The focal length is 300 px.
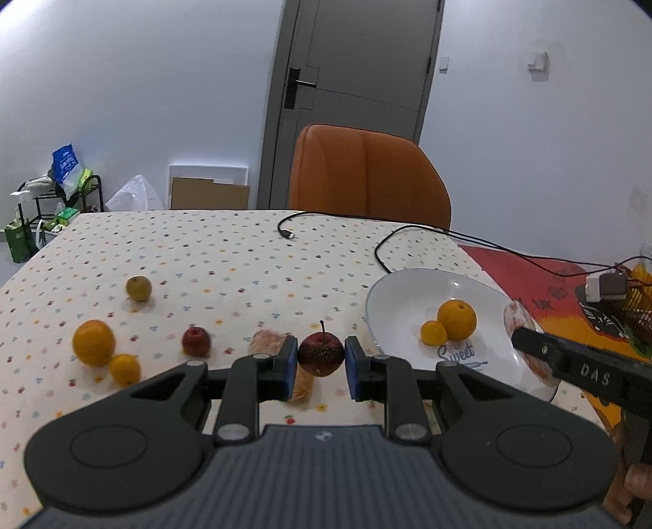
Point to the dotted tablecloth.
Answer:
[228, 260]

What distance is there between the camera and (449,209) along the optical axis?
76.5cm

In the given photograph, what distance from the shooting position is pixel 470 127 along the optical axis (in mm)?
1174

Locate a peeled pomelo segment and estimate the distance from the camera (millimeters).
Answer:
(267, 342), 233 millimeters

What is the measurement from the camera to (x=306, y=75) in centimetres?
136.3

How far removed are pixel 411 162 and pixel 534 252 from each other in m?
0.566

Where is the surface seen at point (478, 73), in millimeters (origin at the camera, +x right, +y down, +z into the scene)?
(725, -928, 1049)

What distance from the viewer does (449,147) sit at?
135.6cm

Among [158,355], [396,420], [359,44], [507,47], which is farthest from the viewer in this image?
[359,44]

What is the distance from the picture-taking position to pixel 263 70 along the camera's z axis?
1320mm

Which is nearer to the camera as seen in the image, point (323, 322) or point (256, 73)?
point (323, 322)

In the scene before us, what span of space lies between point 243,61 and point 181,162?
25.74 inches

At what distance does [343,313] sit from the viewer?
306 mm

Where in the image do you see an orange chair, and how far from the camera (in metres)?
(366, 174), 0.708 metres

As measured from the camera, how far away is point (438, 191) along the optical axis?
748 mm

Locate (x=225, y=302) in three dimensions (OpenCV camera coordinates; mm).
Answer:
(-98, 31, 295)

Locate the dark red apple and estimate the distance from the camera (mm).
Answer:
[320, 353], 135 mm

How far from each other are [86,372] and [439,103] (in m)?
1.790

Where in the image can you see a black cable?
[384, 266]

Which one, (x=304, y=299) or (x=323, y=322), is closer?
(x=323, y=322)

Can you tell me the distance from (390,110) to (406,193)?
1.080m

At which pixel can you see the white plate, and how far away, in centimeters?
[403,293], 31.3 centimeters

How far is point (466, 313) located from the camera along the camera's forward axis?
0.275m
